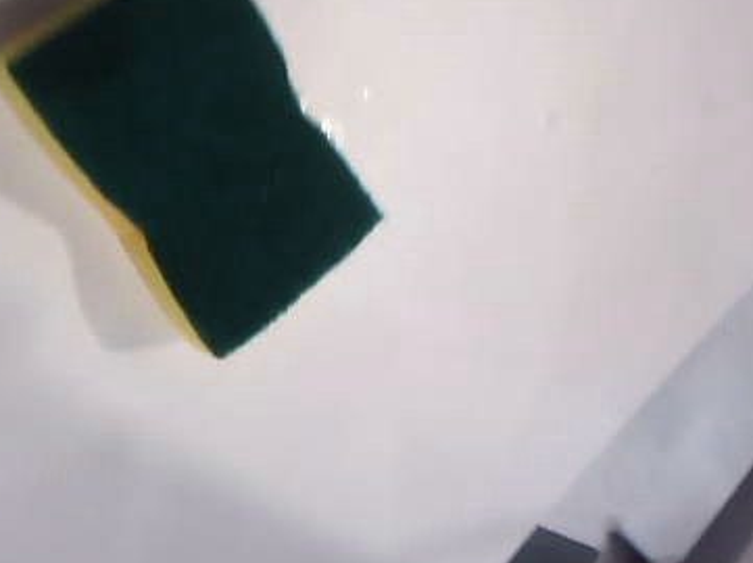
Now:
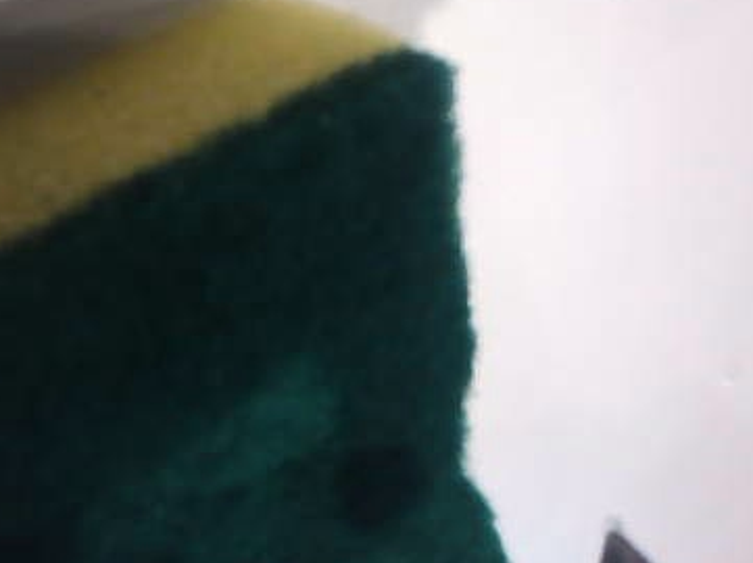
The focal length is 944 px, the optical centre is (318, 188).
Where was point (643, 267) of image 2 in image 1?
[407, 40]
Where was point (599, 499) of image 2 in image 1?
[427, 169]
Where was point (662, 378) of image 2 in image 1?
[443, 101]
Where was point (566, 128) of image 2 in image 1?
out of view
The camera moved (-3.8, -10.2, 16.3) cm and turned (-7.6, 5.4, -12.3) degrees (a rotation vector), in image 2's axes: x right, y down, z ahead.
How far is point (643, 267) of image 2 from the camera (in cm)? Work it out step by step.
In image 1: (407, 40)
Lens distortion: small
With the camera's turn undone = (407, 40) rotated by (7.6, -5.4, 12.3) degrees = (363, -76)
Disparity in y = -76 - 267 = -343 px
Pixels from centre = -76 - 188 = -264 px
Depth = (focal length · move down - pixels from centre · move ahead) / disparity = (944 · (-10.2) - (-264) · 16.3) / (-343) = (-9628.8 - (-4303.2)) / (-343) = -5325.6 / (-343) = 15.5 cm
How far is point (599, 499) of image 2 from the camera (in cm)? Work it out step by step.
In image 1: (427, 169)
Lens distortion: small
With the camera's turn undone = (427, 169) rotated by (7.6, -5.4, 12.3) degrees = (354, 58)
Disparity in y = 58 - 499 = -441 px
Pixels from centre = 58 - 188 = -130 px
Depth = (focal length · move down - pixels from centre · move ahead) / disparity = (944 · (-10.2) - (-130) · 16.3) / (-441) = (-9628.8 - (-2119)) / (-441) = -7509.8 / (-441) = 17.0 cm
